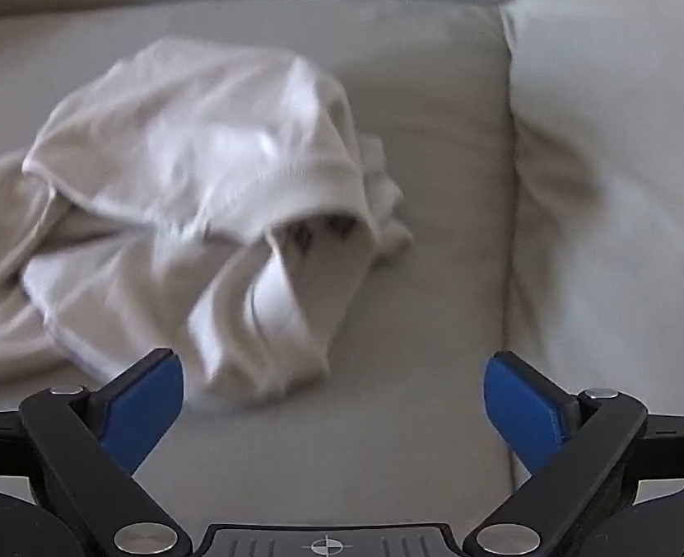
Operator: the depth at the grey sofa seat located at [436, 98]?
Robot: 0.430 metres
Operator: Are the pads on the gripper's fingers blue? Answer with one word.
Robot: Yes
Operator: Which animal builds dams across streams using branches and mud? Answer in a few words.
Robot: The beaver
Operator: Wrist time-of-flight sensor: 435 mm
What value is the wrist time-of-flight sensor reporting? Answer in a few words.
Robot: 435 mm
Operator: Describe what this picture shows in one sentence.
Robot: A crumpled pale garment lies on a grey cushioned surface in front of an open robot gripper.
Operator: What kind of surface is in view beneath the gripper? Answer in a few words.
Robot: A grey fabric sofa seat
